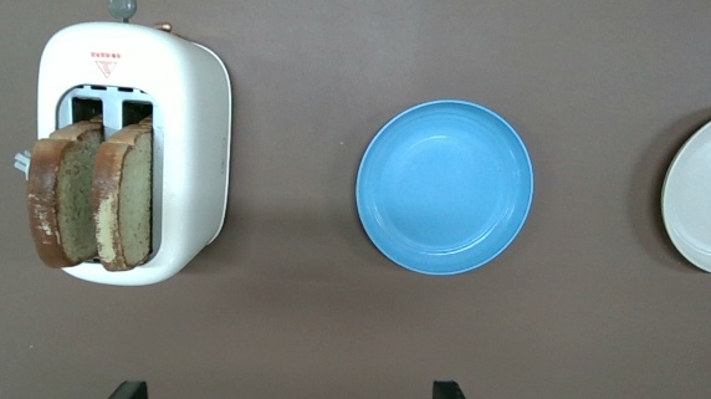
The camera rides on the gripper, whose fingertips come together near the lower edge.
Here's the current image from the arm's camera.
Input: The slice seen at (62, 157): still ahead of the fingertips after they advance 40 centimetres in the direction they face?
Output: no
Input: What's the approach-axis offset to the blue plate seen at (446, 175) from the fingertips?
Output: 39.9 centimetres
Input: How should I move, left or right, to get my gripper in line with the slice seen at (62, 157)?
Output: left
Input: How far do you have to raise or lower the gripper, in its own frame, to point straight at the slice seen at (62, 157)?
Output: up 8.3 centimetres
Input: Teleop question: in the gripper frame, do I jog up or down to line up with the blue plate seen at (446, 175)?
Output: up
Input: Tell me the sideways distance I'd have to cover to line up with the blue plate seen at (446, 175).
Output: right 15.3 centimetres
